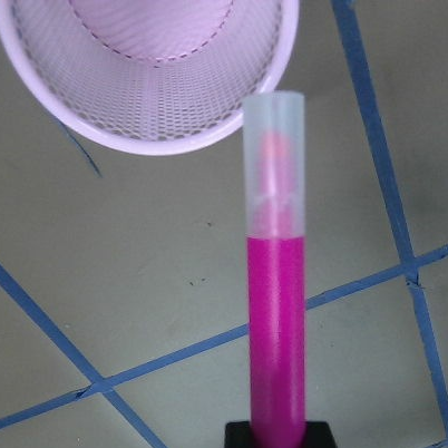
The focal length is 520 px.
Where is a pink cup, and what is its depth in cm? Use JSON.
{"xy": [148, 67], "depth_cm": 23.6}
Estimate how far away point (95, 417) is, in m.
0.411
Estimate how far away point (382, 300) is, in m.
0.377
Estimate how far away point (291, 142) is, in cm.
13.2
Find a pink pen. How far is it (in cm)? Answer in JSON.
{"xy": [278, 302], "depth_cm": 13.7}
